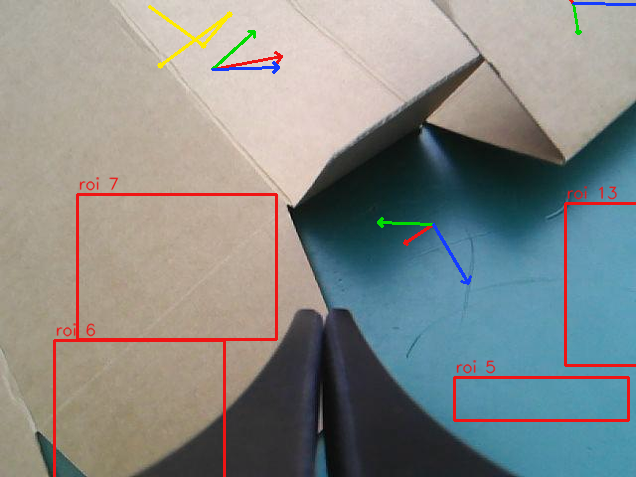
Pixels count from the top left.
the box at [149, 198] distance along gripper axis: 18 centimetres
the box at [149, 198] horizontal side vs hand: left
